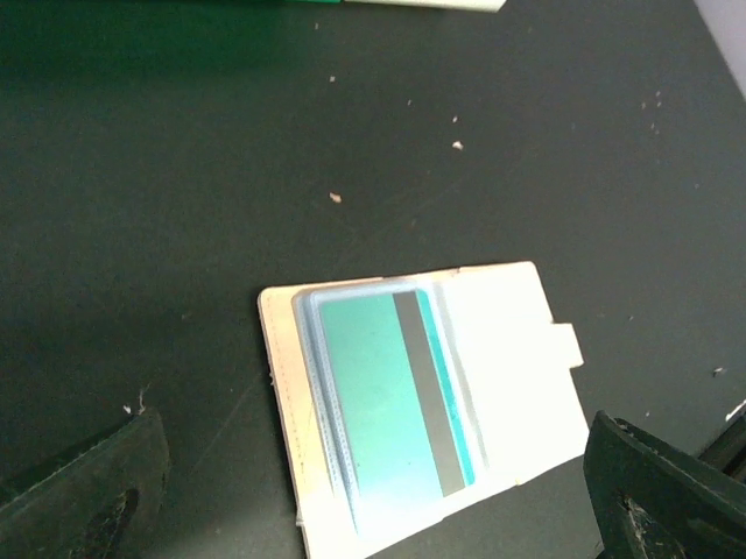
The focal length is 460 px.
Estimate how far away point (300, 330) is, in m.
0.177
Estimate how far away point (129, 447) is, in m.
0.081
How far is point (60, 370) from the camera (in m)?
0.141
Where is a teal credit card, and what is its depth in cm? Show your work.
Position in the image: (402, 436)
Edges: (368, 293), (417, 509)
Span in the image = √((417 - 368)² + (509 - 293)²) = 221 px
Real span ≈ 8.7 cm
Distance = focal length × real span / span in the image = 460 × 8.7 / 221 = 18.1 cm
